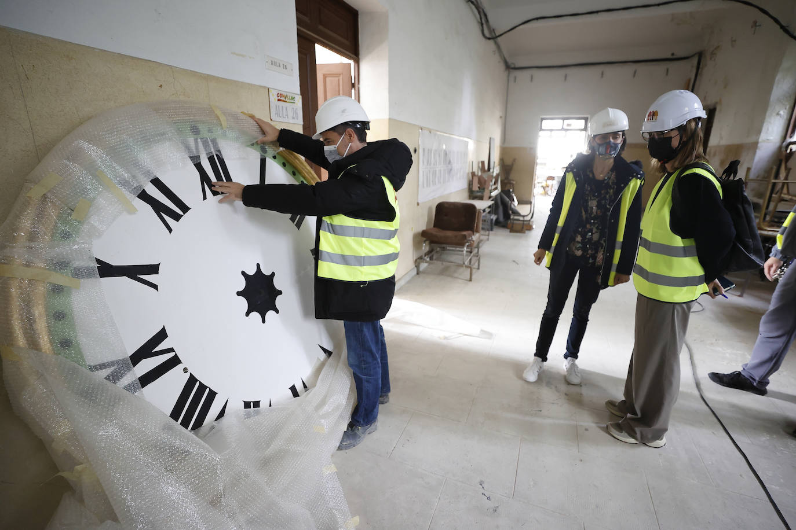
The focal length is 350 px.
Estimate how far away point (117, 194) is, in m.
1.024
